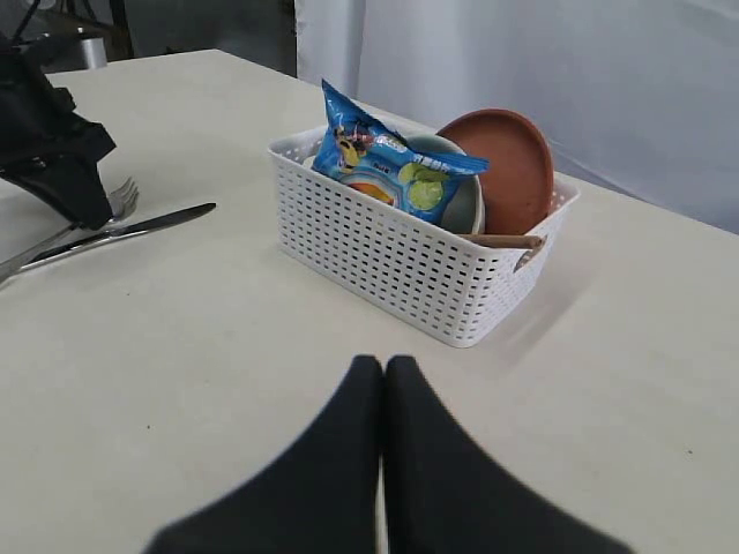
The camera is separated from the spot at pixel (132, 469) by 30.5 cm.
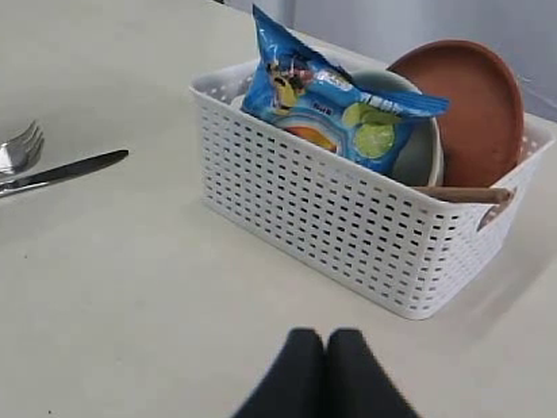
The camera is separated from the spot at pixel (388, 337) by 39.4 cm.
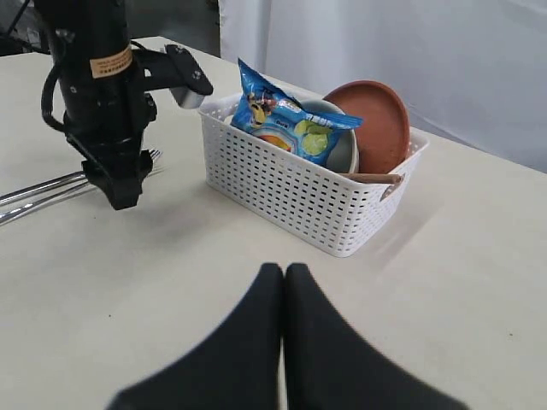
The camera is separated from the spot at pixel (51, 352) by 29.9 cm.
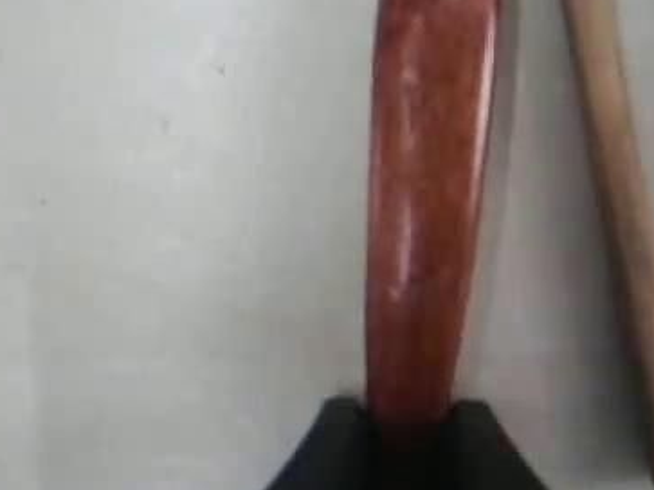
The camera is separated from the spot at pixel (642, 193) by 10.8 cm.
